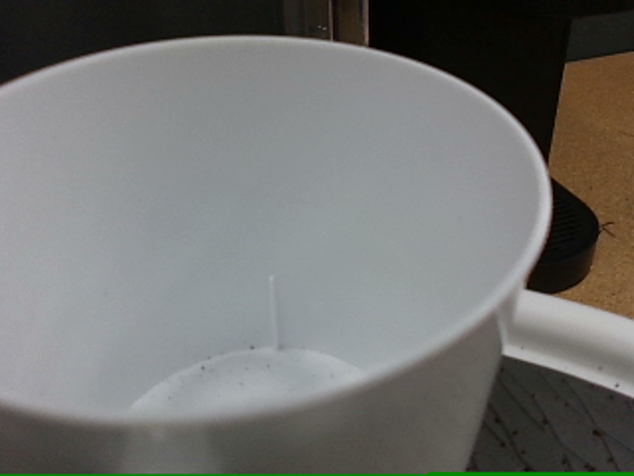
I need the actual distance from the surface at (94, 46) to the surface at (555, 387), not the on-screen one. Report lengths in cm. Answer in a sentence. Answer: The distance is about 61.5 centimetres.
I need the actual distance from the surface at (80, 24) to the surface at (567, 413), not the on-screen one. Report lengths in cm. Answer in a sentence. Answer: The distance is about 62.2 centimetres.
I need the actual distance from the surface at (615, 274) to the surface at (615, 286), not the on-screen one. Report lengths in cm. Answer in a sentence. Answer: The distance is about 1.4 centimetres.
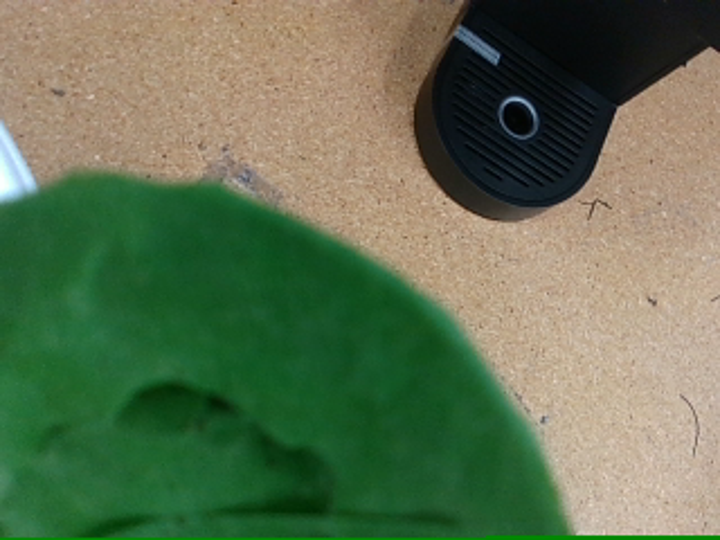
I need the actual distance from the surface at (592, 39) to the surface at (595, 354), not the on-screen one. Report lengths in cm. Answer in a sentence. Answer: The distance is about 19.3 centimetres.
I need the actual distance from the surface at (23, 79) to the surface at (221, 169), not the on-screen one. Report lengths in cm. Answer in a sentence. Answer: The distance is about 10.8 centimetres.
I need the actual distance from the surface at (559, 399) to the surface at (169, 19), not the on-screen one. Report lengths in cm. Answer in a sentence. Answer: The distance is about 32.0 centimetres.
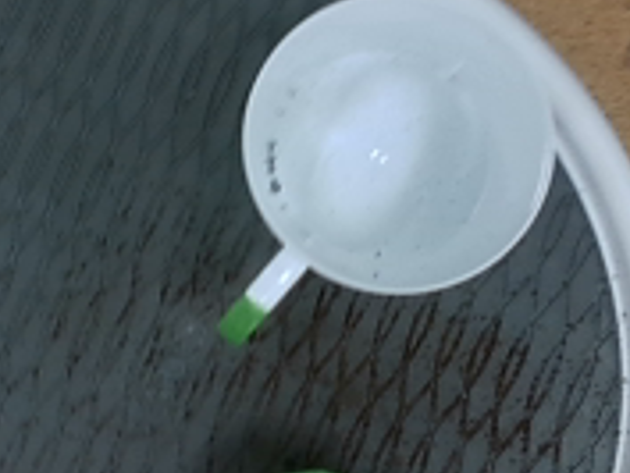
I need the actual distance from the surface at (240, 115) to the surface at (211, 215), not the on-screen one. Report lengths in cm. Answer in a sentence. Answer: The distance is about 3.2 centimetres.
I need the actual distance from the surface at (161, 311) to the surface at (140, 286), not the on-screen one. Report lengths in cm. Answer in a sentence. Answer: The distance is about 1.0 centimetres.
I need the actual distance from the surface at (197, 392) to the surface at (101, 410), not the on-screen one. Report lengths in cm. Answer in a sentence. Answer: The distance is about 3.0 centimetres.
